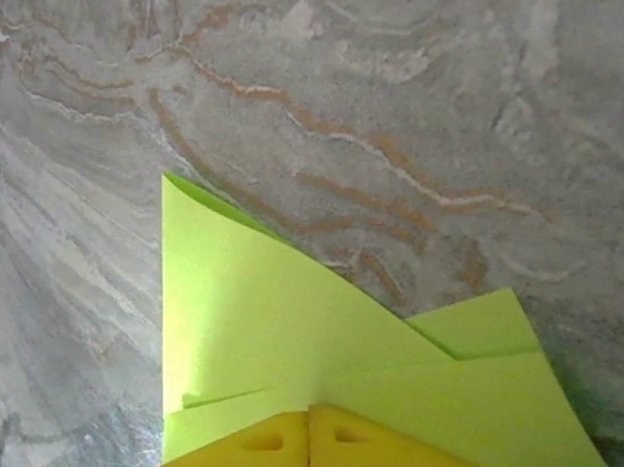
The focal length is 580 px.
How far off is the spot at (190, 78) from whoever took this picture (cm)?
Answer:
The spot at (190, 78) sits about 9 cm away.
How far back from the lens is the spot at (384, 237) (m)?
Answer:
The camera is 0.07 m from the spot at (384, 237).
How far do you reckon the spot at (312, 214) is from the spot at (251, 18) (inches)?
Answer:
That's roughly 1 in.
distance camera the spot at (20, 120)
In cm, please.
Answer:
Maybe 16 cm.
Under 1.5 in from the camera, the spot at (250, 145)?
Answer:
No
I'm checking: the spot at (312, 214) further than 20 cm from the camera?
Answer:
No
